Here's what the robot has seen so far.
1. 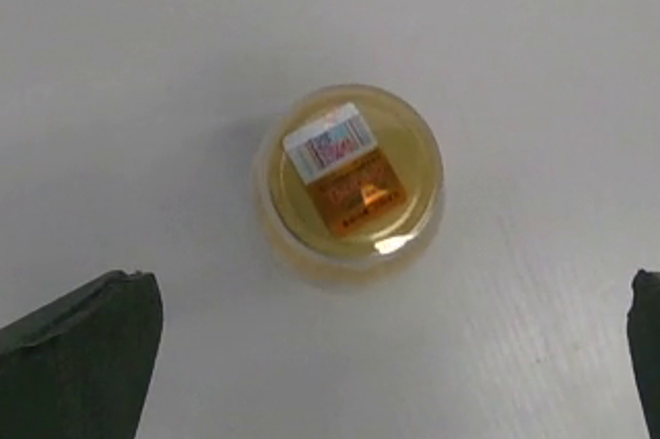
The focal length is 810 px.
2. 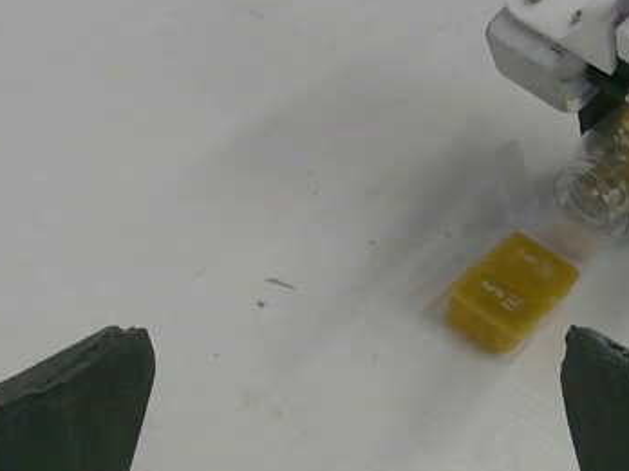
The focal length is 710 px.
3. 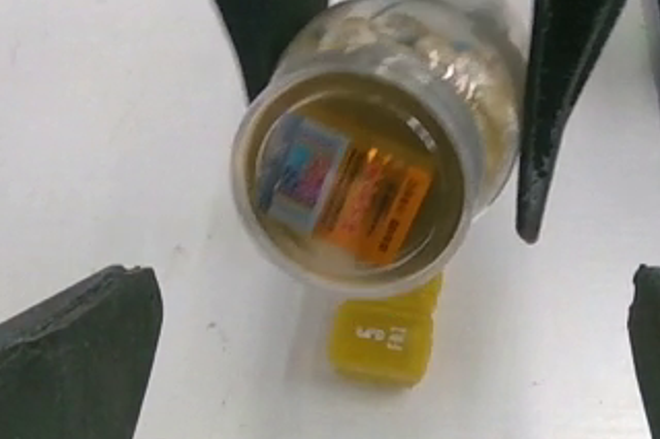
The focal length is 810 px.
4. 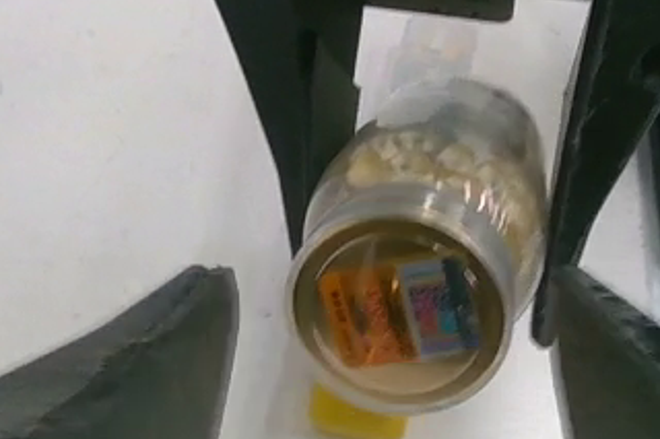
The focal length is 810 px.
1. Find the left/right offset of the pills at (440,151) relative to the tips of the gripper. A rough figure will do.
1 centimetre to the right.
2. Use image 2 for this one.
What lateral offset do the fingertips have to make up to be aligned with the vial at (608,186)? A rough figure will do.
12 centimetres to the right.
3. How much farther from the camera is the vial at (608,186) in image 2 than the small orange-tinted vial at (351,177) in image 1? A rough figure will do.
18 centimetres.
